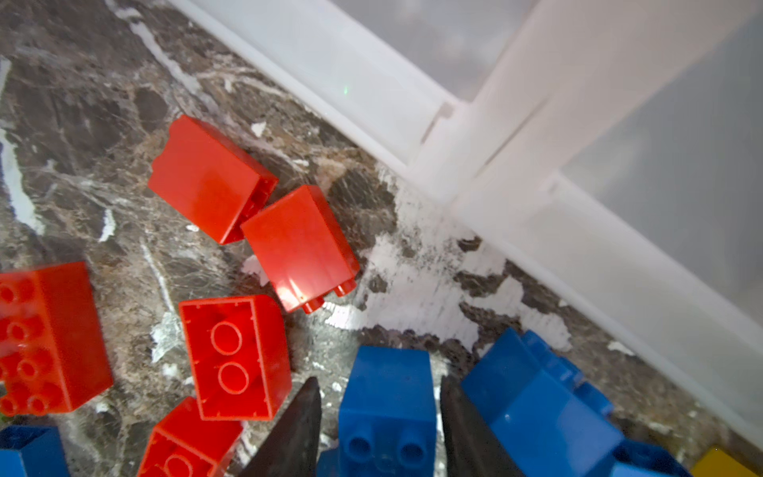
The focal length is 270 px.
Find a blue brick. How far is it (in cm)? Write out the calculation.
Position in the image: (388, 396)
Edges: (339, 411), (436, 412)
Apparent size = sqrt((436 - 339)**2 + (412 - 411)**2) = 97 px
Actual size ~ 3.1 cm
Distance from the camera = focal length * actual size / apparent size = 270 * 3.1 / 97 = 8.6 cm
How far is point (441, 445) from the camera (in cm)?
12.6
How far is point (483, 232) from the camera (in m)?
0.078
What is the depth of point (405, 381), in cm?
10.0
